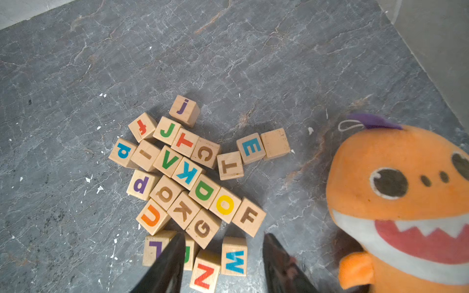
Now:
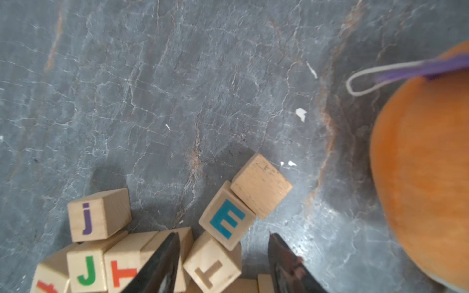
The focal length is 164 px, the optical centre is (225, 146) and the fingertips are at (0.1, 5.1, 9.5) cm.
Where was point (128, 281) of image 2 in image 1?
[185, 147]
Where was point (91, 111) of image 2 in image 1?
[205, 64]
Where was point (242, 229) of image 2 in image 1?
[255, 155]
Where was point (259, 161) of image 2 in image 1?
[281, 130]
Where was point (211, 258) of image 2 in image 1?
[233, 160]
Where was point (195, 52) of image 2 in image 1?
[273, 70]
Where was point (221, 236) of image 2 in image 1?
[244, 153]
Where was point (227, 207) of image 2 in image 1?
[254, 142]
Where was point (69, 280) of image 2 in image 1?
[155, 129]
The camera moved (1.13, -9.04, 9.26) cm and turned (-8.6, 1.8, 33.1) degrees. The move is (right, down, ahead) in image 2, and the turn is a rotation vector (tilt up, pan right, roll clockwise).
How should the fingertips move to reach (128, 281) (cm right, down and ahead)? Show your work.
Match in image 1: (185, 147)
Lens distortion: small
With the camera's turn undone = (185, 147) rotated by (8.6, -1.8, -33.1) degrees = (180, 147)
Parallax in y = 147 - 281 = -134 px
Pixels from centre = 147 - 146 = 1 px
Depth = (focal length * move down - pixels from centre * move ahead) / parallax = (164 * (-9.04) - 1 * 9.26) / (-134) = (-1482.56 - 9.26) / (-134) = -1491.82 / (-134) = 11.1 cm
Right of the camera ~ -6.6 cm
Down from the camera ~ 8.5 cm
From the fingertips = (right, down, depth) - fingertips = (-6.6, 8.5, 11.1) - (0.1, 5.1, 9.5) = (-6.7, 3.4, 1.6) cm
Would closing now pinch that exact spot? no
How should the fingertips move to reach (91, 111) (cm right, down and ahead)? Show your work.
Match in image 1: (205, 64)
Lens distortion: small, but non-square pixels can throw off triangulation
Estimated depth ~ 15.4 cm
Right of the camera ~ -12.6 cm
Down from the camera ~ -3.1 cm
From the fingertips = (right, down, depth) - fingertips = (-12.6, -3.1, 15.4) - (0.1, 5.1, 9.5) = (-12.7, -8.2, 5.9) cm
Would closing now pinch that exact spot? no
